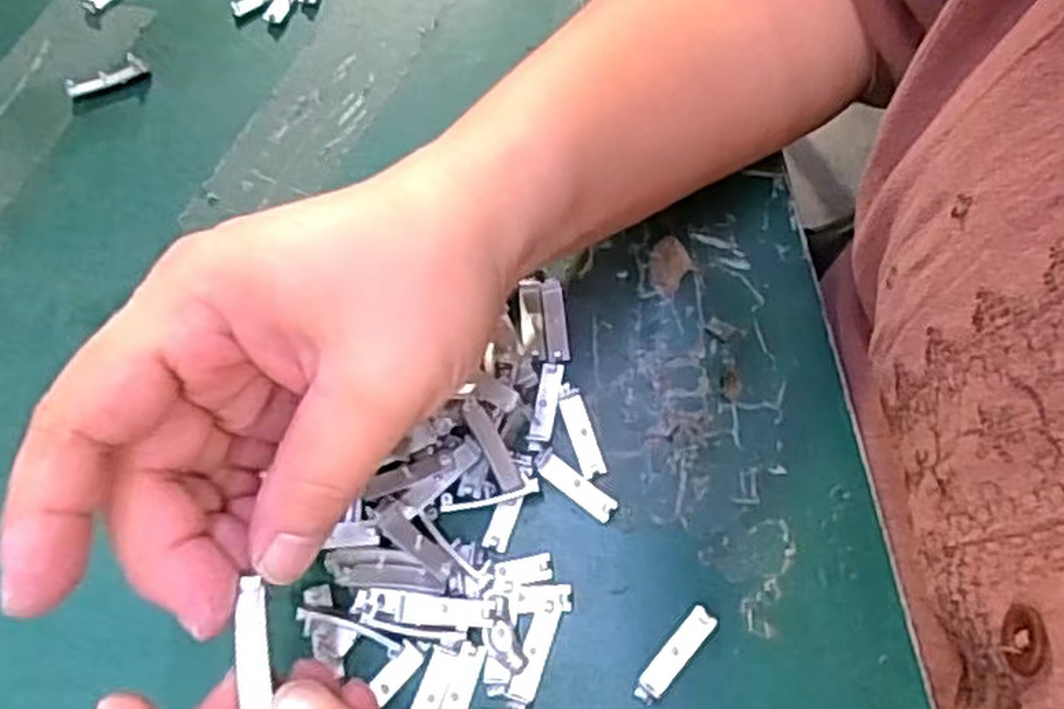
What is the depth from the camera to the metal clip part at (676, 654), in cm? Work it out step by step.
Edges: (709, 612), (640, 700)
Physical span across the line of sight ~ 3.1 cm
Span in pixels = sqrt((709 - 640)**2 + (700 - 612)**2) = 112 px
Focal length ~ 890 px
Distance from the camera = focal length * physical span / span in pixels = 890 * 3.1 / 112 = 24.6 cm
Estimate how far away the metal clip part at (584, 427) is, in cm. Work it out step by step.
Edges: (564, 385), (598, 478)
Physical span across the line of sight ~ 3.0 cm
Span in pixels = sqrt((598 - 564)**2 + (478 - 385)**2) = 99 px
Distance from the camera = focal length * physical span / span in pixels = 890 * 3.0 / 99 = 27.0 cm
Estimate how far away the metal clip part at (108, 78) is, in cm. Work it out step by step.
Edges: (67, 97), (146, 63)
Physical span across the line of sight ~ 3.3 cm
Span in pixels = sqrt((146 - 67)**2 + (97 - 63)**2) = 86 px
Distance from the camera = focal length * physical span / span in pixels = 890 * 3.3 / 86 = 34.2 cm
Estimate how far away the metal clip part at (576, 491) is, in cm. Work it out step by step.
Edges: (538, 457), (612, 516)
Physical span across the line of sight ~ 2.8 cm
Span in pixels = sqrt((612 - 538)**2 + (516 - 457)**2) = 95 px
Distance from the camera = focal length * physical span / span in pixels = 890 * 2.8 / 95 = 26.2 cm
